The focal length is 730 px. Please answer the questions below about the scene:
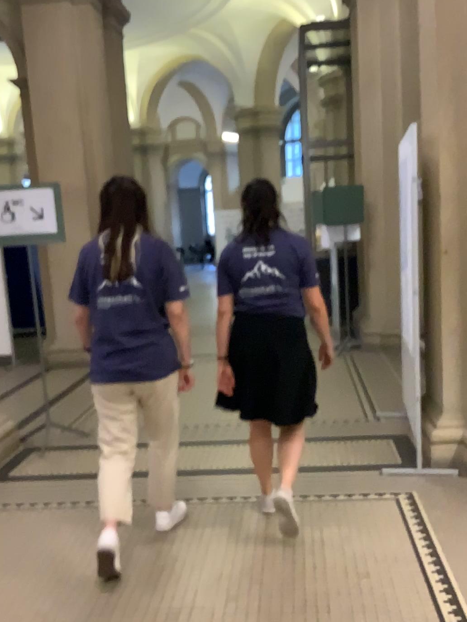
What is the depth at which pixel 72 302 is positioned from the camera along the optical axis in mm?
3177

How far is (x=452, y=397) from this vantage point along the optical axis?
14.0 feet

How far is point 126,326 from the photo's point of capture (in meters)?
3.13

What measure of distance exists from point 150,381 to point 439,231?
6.59 feet

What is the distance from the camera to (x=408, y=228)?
4.15m

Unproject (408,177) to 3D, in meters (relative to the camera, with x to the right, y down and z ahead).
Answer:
(0.96, -0.73, 4.02)

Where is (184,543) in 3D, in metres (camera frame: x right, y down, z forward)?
(-0.23, 1.10, 3.40)

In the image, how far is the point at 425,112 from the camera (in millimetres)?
4257

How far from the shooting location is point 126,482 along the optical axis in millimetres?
3163

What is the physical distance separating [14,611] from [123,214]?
1.68 m

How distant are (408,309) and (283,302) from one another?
1.19 m

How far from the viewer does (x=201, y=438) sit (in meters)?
4.95

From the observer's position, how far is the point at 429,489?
3.94 meters

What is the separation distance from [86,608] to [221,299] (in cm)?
148

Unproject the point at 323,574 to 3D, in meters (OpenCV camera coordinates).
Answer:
(0.38, 1.10, 3.01)

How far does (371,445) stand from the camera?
464 cm
